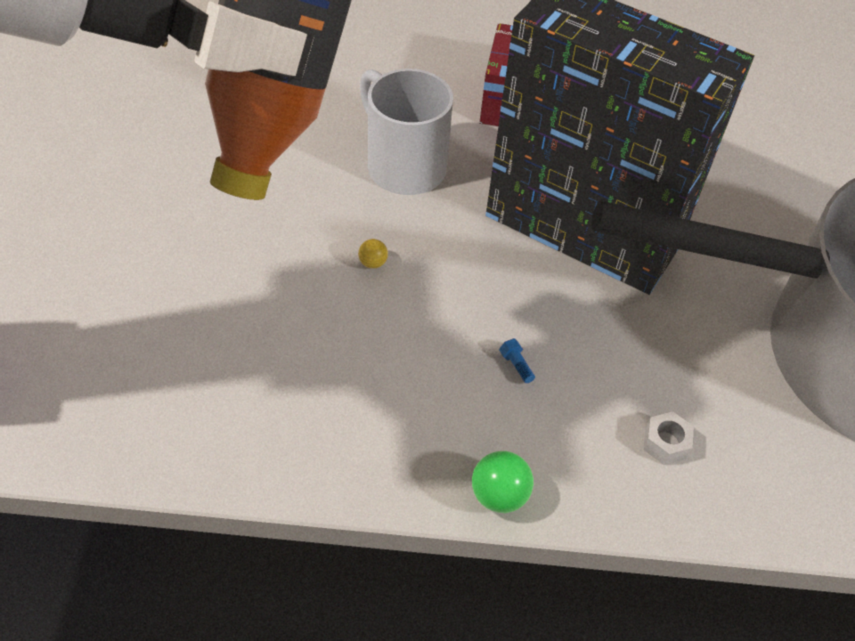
In this image, the depth of the box at (607, 126) is roughly seventy centimetres.
Depth-wise, of the nut at (673, 428) and the bottle at (269, 100), the nearer is the bottle.
Of the point at (161, 87) and the point at (690, 161), the more remote from the camera is the point at (161, 87).
The range from the camera to the mug at (407, 144) is eighty-one centimetres.
The camera sees the point at (60, 58) at a depth of ninety-five centimetres.
The point at (660, 448) has a depth from the camera of sixty-nine centimetres.
